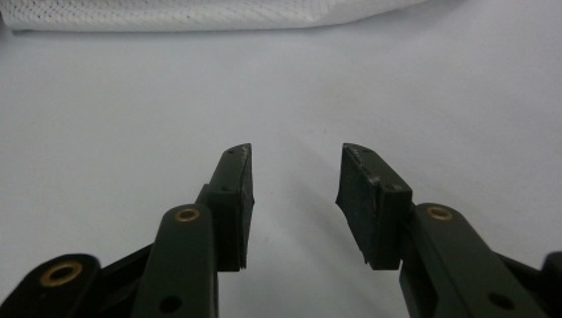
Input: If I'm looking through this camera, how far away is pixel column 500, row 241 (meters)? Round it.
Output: I'd say 0.12 meters.
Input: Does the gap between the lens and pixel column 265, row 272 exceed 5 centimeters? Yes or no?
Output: yes
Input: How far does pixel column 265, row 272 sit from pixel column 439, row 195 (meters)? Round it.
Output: 0.09 meters or so.
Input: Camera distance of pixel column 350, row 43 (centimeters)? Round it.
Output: 18 centimeters, roughly.
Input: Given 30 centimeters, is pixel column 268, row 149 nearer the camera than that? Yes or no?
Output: yes
